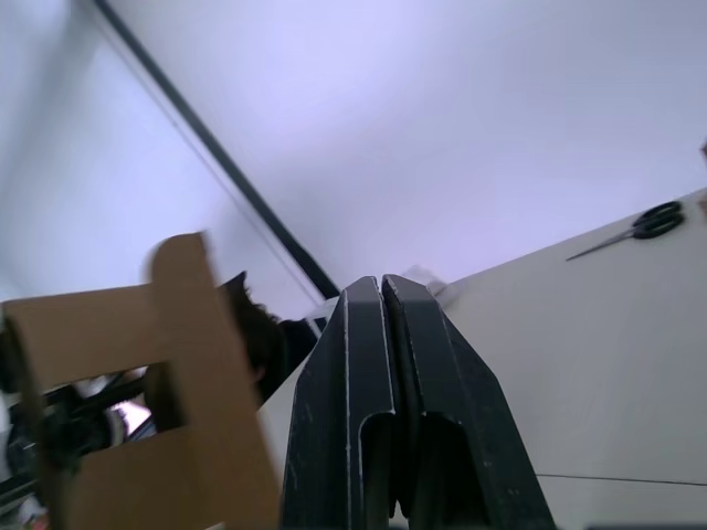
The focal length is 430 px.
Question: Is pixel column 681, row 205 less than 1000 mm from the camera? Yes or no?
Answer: yes

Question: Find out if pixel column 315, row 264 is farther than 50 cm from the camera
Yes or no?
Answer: yes

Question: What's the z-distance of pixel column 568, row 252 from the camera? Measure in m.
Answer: 0.615

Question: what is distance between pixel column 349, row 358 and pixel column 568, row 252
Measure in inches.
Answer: 24.8

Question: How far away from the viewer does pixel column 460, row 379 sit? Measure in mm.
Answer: 64

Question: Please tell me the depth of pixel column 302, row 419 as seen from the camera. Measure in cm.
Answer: 6.2

